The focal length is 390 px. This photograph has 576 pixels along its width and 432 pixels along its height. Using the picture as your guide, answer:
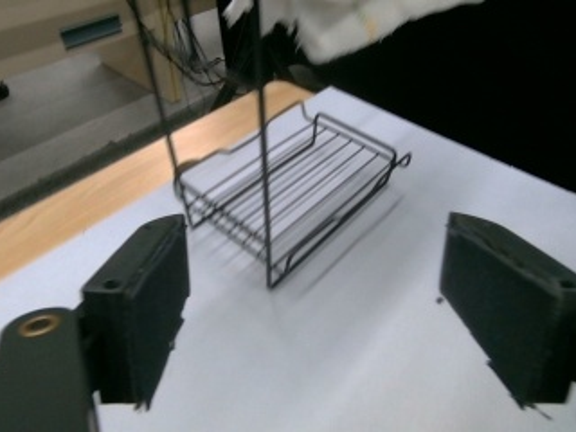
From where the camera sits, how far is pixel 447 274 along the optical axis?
0.10 m

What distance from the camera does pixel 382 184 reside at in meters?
0.44

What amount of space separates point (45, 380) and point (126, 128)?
1.67 meters

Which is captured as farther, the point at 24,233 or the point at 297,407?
the point at 24,233

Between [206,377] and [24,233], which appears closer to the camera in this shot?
[206,377]

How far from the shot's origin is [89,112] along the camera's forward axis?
162.7 centimetres

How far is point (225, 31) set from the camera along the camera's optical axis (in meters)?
1.43

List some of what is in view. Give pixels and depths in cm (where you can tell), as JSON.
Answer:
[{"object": "black wire rack", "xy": [288, 193]}, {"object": "white table", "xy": [395, 216], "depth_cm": 41.1}]

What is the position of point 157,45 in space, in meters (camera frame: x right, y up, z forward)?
(-0.486, 0.633, 1.430)

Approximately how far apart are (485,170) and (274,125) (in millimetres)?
265

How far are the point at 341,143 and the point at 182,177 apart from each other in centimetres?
20.1

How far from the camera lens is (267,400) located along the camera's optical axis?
27.8 centimetres

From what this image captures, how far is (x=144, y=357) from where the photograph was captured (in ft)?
0.23

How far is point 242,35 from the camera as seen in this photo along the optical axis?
138.7 centimetres

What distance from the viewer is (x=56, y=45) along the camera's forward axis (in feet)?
4.03

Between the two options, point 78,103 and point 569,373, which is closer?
point 569,373

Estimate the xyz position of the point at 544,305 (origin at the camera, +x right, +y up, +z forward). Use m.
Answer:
(0.044, -0.015, 0.068)

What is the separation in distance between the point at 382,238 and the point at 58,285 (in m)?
0.30
